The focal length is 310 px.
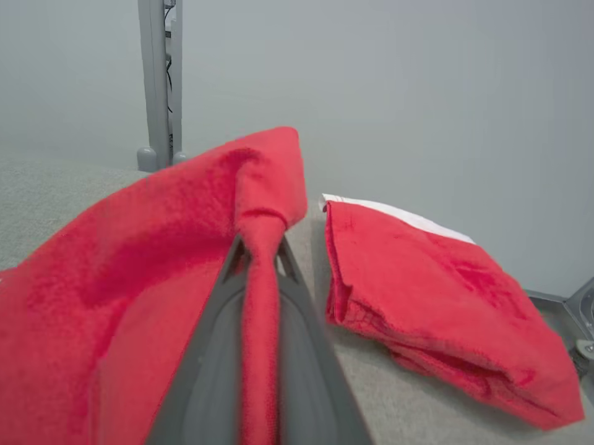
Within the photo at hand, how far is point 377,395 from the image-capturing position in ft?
0.588

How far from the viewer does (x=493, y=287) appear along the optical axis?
24.4 centimetres

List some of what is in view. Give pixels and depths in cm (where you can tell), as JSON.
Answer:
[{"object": "garment", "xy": [116, 279]}, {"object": "grey upright post", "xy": [159, 80], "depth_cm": 50.4}]

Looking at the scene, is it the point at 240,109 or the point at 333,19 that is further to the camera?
the point at 240,109

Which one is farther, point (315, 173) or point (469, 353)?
point (315, 173)

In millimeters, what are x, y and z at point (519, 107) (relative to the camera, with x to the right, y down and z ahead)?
(384, -199, 550)

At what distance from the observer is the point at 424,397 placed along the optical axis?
0.611 ft

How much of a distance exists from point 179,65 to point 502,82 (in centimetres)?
54.1

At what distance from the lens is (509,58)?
502 mm

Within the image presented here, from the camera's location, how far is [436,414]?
0.593 ft

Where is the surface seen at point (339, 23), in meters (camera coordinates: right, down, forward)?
(0.065, -0.307, 0.464)

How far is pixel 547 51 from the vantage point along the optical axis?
49.6 centimetres

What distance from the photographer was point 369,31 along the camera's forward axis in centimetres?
47.4

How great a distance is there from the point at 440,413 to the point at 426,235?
143 millimetres

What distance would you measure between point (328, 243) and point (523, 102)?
532 millimetres

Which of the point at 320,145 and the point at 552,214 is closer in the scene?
the point at 320,145

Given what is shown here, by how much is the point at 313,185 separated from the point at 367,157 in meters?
0.119

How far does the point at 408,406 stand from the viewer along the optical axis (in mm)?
179
